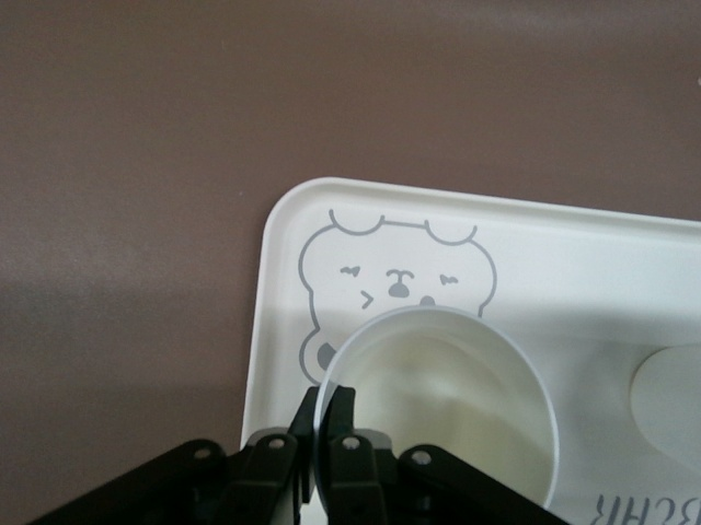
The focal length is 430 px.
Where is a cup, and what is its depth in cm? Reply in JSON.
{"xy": [436, 376], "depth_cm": 19.6}
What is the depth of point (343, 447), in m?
0.118
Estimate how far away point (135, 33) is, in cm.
21.8
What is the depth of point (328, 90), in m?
0.226
